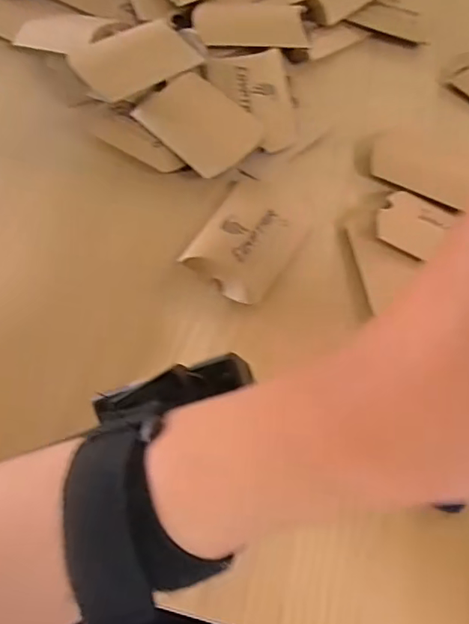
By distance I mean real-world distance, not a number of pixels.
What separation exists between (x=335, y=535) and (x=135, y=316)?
0.163 metres

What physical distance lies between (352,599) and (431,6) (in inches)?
18.19

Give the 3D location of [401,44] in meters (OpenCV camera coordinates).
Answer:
(0.142, -0.229, 0.420)

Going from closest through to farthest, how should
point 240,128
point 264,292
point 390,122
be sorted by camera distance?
point 264,292, point 240,128, point 390,122

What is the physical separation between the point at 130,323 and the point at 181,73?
19.3 cm

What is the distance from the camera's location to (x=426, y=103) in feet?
1.272

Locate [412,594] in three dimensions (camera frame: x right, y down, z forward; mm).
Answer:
(85, 135, 234)

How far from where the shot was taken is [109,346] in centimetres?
28.3

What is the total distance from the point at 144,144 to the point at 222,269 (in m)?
0.114

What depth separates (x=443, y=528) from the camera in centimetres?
24.7

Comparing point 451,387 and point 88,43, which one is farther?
point 88,43

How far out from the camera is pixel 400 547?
0.798 ft

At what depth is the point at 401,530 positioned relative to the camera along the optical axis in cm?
24.7

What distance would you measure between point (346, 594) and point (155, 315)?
0.586 ft

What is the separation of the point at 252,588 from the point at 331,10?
1.382 feet

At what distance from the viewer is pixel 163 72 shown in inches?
14.00

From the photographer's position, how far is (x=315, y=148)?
1.188 ft

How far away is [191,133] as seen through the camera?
34.4 cm

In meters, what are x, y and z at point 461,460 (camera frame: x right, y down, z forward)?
(0.054, 0.035, 0.117)

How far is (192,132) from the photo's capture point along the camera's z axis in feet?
1.127

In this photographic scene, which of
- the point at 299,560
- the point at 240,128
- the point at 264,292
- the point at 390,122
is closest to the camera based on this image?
the point at 299,560

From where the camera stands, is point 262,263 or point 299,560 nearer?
point 299,560

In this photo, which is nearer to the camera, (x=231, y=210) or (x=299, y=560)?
(x=299, y=560)
